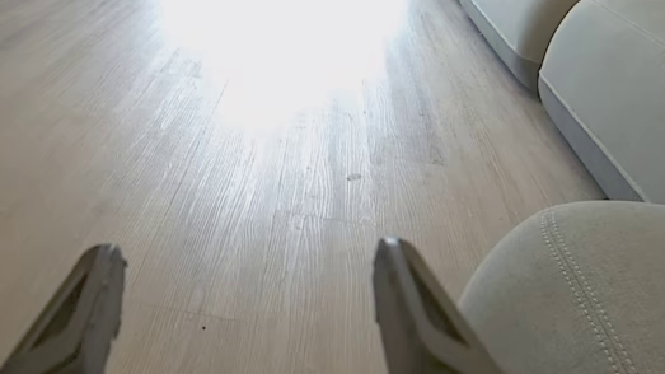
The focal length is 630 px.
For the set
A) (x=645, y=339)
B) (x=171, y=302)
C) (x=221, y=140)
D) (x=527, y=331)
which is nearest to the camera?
(x=645, y=339)

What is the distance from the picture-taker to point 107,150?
120.8 cm

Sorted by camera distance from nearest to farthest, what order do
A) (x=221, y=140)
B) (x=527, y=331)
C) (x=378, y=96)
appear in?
(x=527, y=331) → (x=221, y=140) → (x=378, y=96)

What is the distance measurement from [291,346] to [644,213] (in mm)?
466

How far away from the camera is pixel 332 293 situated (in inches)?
37.49

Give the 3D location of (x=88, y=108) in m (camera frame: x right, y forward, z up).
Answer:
(-0.554, 1.363, 0.176)

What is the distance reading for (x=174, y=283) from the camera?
2.948 feet

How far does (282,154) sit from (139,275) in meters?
0.49

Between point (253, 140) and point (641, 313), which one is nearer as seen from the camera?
point (641, 313)

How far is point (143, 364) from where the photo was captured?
0.76 m

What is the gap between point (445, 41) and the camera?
7.551 ft

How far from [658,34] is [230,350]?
100.0 cm

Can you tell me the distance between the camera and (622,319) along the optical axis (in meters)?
0.43

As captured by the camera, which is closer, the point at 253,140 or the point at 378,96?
the point at 253,140

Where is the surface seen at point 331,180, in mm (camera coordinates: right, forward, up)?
(-6, 1256, 14)

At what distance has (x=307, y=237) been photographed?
1069 millimetres

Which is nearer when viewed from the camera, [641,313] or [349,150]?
[641,313]

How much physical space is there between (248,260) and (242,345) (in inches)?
7.30

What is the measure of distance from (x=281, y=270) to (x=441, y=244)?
0.30 metres

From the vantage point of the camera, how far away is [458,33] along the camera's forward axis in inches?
95.49

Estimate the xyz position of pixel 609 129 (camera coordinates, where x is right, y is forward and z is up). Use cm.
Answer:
(53.1, 130.3, 11.4)

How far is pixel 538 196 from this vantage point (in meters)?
1.34

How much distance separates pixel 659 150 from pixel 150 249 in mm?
854
